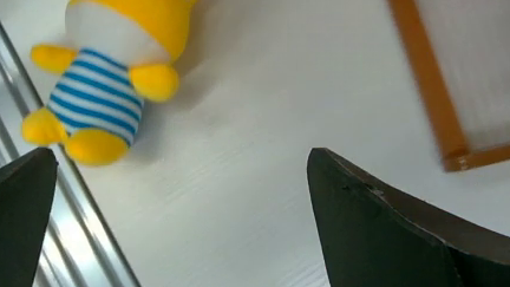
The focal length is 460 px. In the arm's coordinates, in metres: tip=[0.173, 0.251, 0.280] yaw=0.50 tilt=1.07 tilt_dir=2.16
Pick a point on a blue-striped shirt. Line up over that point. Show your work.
Blue-striped shirt: at (98, 96)
Where the gripper would land: (233, 173)
Gap right in the image ≈ -0.103 m
Gap up in the image ≈ 0.058 m
Image right, in the arm's axes = (cos(yaw), sin(yaw)) = (cos(0.50), sin(0.50)) = (0.878, 0.479)
Image up, in the arm's axes = (-sin(yaw), cos(yaw)) = (-0.479, 0.878)
Move = gap right * image right + gap up * image up = -0.103 * (0.878, 0.479) + 0.058 * (-0.479, 0.878) = (-0.118, 0.002) m
Goal = tip + move = (0.173, 0.251) + (-0.118, 0.002) = (0.055, 0.253) m
Distance to move = sqrt((-0.118)^2 + 0.002^2) = 0.118 m
Lined up before moving (within 0.02 m)? 0.118 >= 0.02, so no
